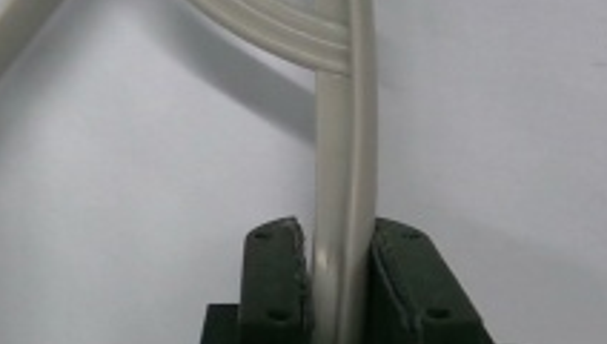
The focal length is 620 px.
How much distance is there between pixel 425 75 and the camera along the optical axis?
0.122 meters

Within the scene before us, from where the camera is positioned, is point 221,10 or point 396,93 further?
point 396,93

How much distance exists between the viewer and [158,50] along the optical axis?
0.435 feet

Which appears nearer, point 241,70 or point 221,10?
point 221,10

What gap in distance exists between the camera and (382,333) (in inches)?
3.14

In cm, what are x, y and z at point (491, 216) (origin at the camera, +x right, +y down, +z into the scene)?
(3.3, 0.8, 11.1)

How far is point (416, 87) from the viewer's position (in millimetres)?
121

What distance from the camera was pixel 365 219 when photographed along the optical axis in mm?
88

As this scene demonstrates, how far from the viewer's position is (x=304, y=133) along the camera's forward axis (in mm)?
121

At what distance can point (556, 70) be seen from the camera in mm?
119

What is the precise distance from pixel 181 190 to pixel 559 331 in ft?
0.237

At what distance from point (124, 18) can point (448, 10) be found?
0.064 metres

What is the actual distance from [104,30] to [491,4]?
7.6cm

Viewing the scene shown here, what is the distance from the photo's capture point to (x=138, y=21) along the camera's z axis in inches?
4.99

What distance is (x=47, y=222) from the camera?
122 mm

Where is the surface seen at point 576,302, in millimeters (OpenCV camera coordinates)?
(45, 22, 104)

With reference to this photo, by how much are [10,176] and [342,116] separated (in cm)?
7.6

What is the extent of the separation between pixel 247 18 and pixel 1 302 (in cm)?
7.3

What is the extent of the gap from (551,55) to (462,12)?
1.9 centimetres

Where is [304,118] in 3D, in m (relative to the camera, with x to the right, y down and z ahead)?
(0.000, -0.010, 0.122)
